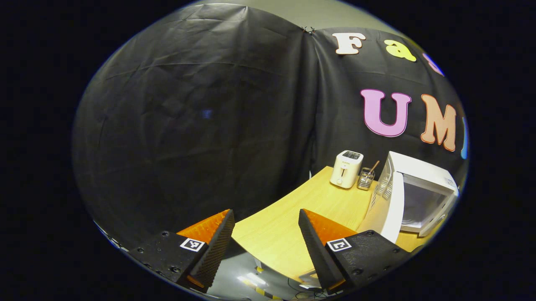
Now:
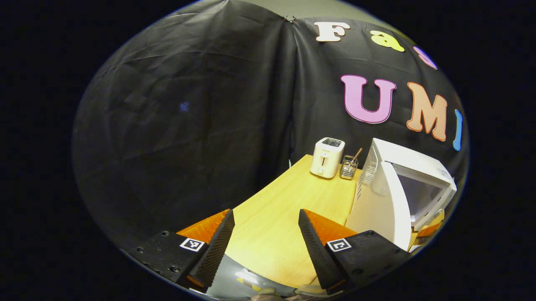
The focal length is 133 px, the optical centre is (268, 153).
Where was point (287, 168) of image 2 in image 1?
[308, 178]
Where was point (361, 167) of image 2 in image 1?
[377, 178]
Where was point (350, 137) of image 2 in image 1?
[368, 150]
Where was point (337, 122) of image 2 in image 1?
[357, 136]
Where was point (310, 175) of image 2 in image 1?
[329, 185]
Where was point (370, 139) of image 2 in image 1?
[387, 152]
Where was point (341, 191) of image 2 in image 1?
[357, 200]
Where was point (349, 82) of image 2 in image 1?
[369, 96]
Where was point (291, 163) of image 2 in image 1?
[312, 173]
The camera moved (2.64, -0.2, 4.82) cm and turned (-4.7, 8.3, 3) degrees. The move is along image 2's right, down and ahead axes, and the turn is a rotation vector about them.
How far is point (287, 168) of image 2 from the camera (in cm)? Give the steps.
In image 1: (308, 178)
Lens distortion: small
Corrected for the turn = (308, 178) rotated by (4.7, -8.3, -3) degrees = (288, 165)
Shift in y = 165 − 168 = -3 px, too small to triangulate
Estimated depth ≈ 95.9 cm
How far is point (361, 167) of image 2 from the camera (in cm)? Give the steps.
In image 1: (377, 178)
Lens distortion: too large to triangulate
Estimated depth ≈ 64.6 cm
